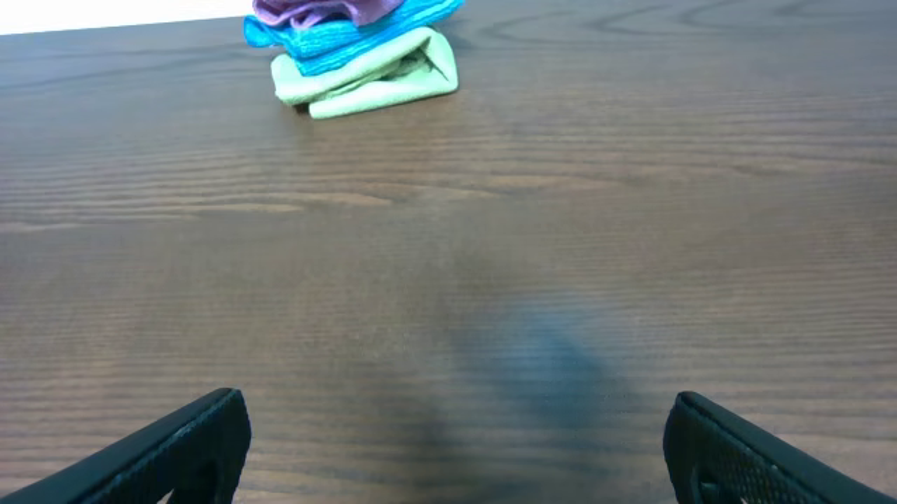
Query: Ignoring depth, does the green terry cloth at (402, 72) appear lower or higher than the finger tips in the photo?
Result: higher
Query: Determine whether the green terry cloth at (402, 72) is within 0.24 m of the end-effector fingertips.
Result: no
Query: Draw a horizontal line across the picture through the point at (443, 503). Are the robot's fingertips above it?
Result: yes
